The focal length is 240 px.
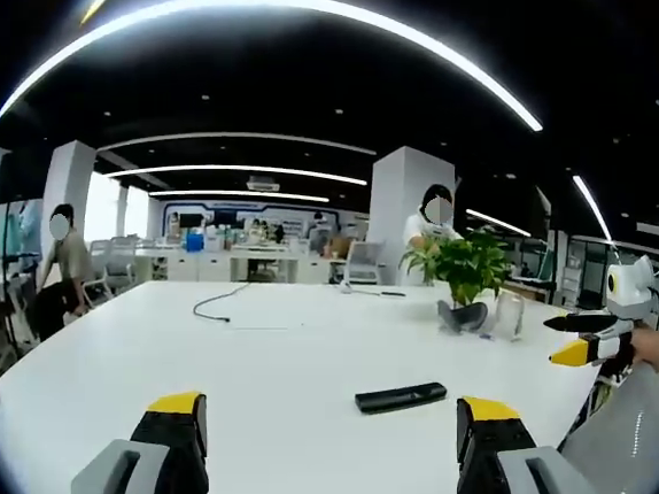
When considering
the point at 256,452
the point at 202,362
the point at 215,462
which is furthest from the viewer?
the point at 202,362

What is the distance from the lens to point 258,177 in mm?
5260

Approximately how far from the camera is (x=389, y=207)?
355.2 cm

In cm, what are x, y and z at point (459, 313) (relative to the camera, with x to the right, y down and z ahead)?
(41.5, 19.9, 67.3)

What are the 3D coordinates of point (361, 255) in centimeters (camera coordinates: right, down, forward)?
(38.1, 10.3, 292.6)

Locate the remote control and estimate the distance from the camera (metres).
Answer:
[400, 398], 0.293 metres

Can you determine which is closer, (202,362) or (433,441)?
(433,441)

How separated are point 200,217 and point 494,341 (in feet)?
17.82

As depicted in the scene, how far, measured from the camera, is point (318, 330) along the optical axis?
1.950 ft

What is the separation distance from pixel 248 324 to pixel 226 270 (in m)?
2.12

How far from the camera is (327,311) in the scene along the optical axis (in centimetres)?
76.1

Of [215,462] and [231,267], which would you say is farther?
[231,267]

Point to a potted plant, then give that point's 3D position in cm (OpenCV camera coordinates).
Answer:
(465, 269), at (42.4, 5.9, 67.4)

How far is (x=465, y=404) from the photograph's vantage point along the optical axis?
8.7cm

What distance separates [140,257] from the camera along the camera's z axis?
7.555 feet

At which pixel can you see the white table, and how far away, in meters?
(277, 361), 0.411 meters

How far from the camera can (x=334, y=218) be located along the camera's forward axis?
551.4 cm

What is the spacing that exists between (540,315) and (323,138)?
358.5 centimetres

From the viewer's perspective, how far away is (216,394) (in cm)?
28.0

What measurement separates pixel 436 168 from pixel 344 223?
262.2 centimetres
